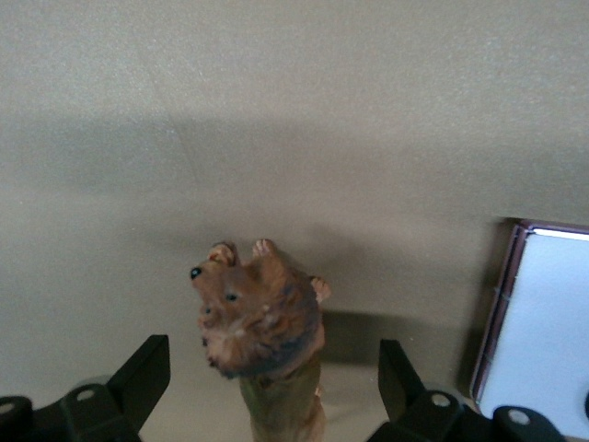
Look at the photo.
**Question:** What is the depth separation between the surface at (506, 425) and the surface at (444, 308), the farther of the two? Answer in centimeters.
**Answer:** 5.6 cm

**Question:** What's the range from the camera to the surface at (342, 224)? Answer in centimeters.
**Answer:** 14.6 cm

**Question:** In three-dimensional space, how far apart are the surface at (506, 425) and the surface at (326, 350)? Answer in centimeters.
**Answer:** 8.1 cm

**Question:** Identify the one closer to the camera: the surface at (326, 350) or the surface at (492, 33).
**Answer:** the surface at (492, 33)

